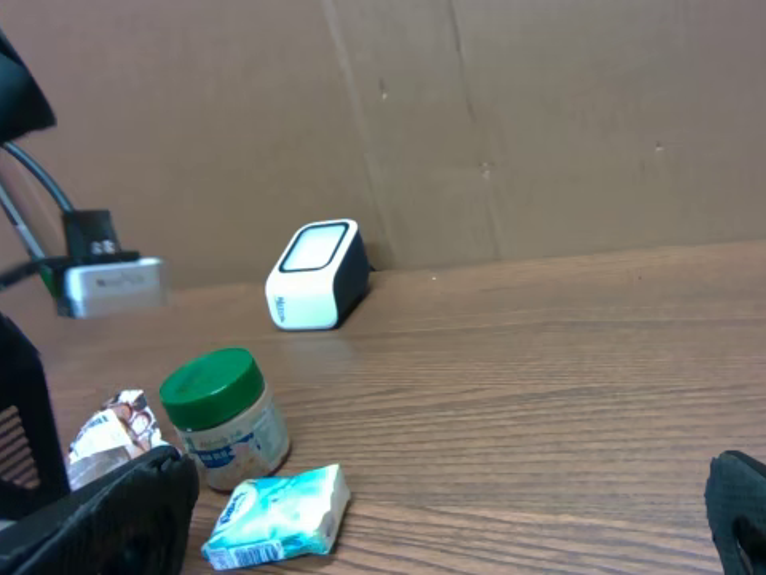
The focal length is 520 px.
1. Suppose two grippers wait at opposite side edges of the image. Which one, right or left, has the longer reach to the green-lidded jar?
right
2. Adding atmospheric haze in post, where far objects fade toward gray, which of the green-lidded jar or the white barcode scanner would fade more toward gray?
the white barcode scanner
3. Flicking between left and right images of a stereo camera here, which would appear to jump less: the small teal packet @ <280, 519> or the white barcode scanner?
the white barcode scanner
4. Measuring x from the photo's centre, increasing to the left, is the green-lidded jar's horizontal error positive or negative?
positive
